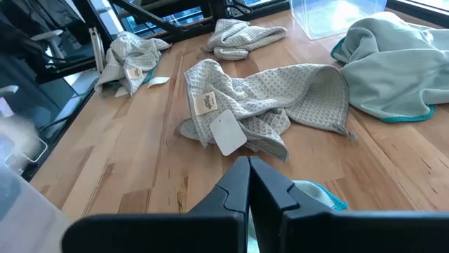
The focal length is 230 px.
Looking at the image, the teal towel at pixel (393, 51) is positioned relative to the teal hem at pixel (393, 119) in this vertical direction: up.
Direction to move the gripper sideways, toward the teal hem at pixel (393, 119): right.
On the horizontal axis of the image, the gripper is positioned relative to the teal towel at pixel (393, 51) on the left.
